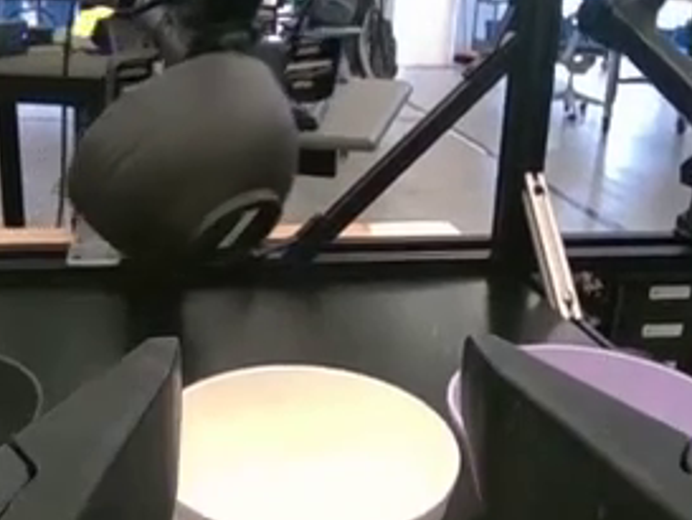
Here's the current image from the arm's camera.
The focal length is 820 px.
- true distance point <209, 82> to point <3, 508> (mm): 411
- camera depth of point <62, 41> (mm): 1382
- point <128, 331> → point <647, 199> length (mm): 3596
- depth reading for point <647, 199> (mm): 3904
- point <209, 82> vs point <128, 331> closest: point <209, 82>
